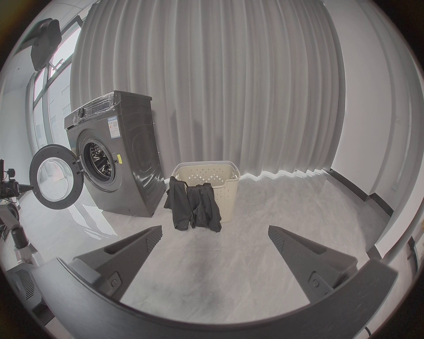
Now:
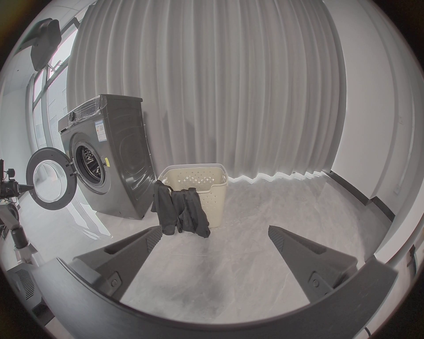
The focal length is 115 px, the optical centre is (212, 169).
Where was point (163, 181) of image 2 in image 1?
[176, 177]
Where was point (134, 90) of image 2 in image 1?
[142, 89]
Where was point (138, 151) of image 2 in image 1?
[148, 149]
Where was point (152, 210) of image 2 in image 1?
[166, 206]
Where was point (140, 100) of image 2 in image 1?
[150, 98]
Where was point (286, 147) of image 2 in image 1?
[288, 146]
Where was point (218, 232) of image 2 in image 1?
[229, 226]
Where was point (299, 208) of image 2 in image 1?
[302, 203]
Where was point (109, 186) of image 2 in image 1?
[120, 184]
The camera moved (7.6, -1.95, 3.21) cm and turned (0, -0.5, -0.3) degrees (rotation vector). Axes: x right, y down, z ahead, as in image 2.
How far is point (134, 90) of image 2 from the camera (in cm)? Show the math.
In image 1: (142, 89)
Lens distortion: too large to triangulate
Depth ~ 76.9 cm
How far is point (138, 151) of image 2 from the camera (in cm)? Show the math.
In image 1: (148, 149)
Lens distortion: too large to triangulate
Depth ~ 72.4 cm
